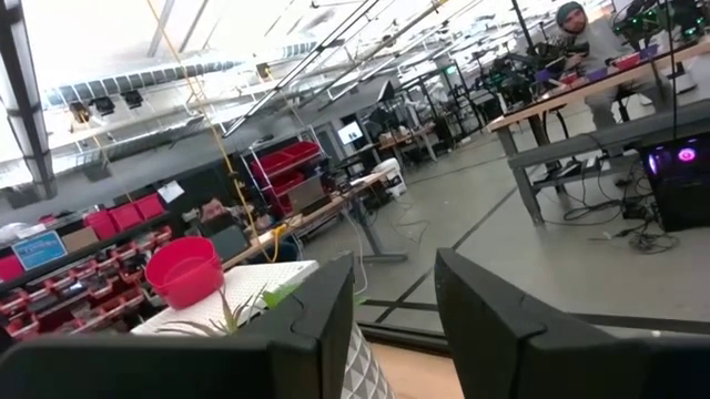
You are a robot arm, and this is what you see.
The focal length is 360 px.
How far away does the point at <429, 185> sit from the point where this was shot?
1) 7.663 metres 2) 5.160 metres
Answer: 2
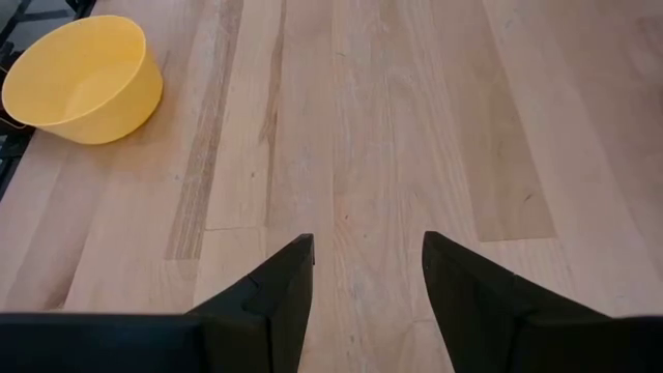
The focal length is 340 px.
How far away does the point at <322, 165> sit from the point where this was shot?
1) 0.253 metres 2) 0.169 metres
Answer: 1
